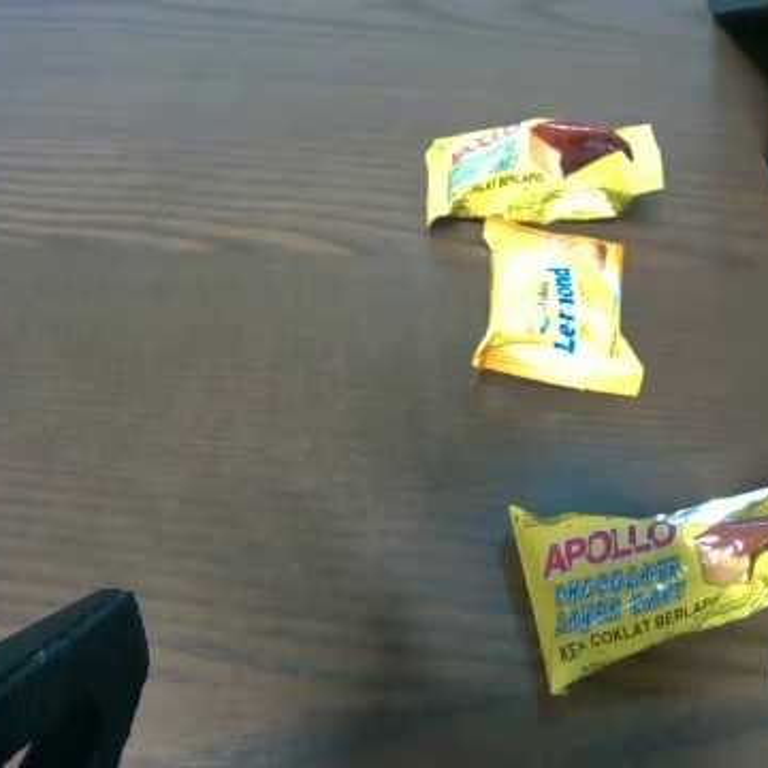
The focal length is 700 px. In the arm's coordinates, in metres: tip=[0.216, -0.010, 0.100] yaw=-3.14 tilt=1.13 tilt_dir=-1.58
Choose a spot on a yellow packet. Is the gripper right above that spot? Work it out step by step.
Yellow packet: at (649, 579)
Where the gripper would land: below the image
Gap right in the image: about 0.054 m
Gap up in the image: about 0.042 m
Image right, in the arm's axes = (cos(yaw), sin(yaw)) = (cos(-3.14), sin(-3.14)) = (-1.000, -0.002)
Image up, in the arm's axes = (-sin(yaw), cos(yaw)) = (0.002, -1.000)
Move = gap right * image right + gap up * image up = 0.054 * (-1.000, -0.002) + 0.042 * (0.002, -1.000) = (-0.054, -0.042) m
Goal = tip + move = (0.216, -0.010) + (-0.054, -0.042) = (0.162, -0.052) m
Length of the move = sqrt((-0.054)^2 + (-0.042)^2) = 0.068 m
Lined up (within 0.02 m)? 0.068 >= 0.02, so no
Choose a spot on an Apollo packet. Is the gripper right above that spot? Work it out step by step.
Apollo packet: at (553, 342)
Where the gripper would land: below the image
Gap right in the image: about 0.038 m
Gap up in the image: about 0.139 m
Image right, in the arm's axes = (cos(yaw), sin(yaw)) = (cos(-3.14), sin(-3.14)) = (-1.000, -0.002)
Image up, in the arm's axes = (-sin(yaw), cos(yaw)) = (0.002, -1.000)
Move = gap right * image right + gap up * image up = 0.038 * (-1.000, -0.002) + 0.139 * (0.002, -1.000) = (-0.038, -0.139) m
Goal = tip + move = (0.216, -0.010) + (-0.038, -0.139) = (0.178, -0.149) m
Length of the move = sqrt((-0.038)^2 + (-0.139)^2) = 0.144 m
Lined up (within 0.02 m)? 0.144 >= 0.02, so no
